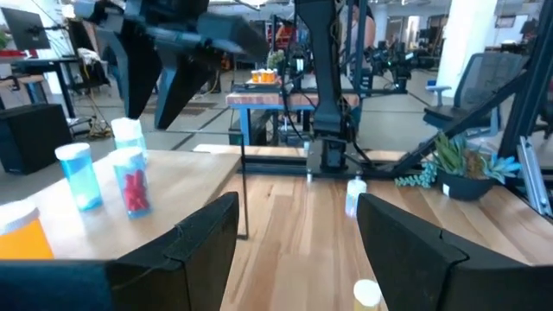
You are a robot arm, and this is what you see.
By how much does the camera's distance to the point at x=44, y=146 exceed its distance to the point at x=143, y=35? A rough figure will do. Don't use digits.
two hundred fifty-six centimetres

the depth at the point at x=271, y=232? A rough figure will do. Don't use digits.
forty-seven centimetres

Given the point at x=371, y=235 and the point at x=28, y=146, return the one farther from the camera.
the point at x=28, y=146

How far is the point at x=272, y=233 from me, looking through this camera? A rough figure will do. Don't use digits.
forty-seven centimetres

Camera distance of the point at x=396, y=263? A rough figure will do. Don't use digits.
eight centimetres

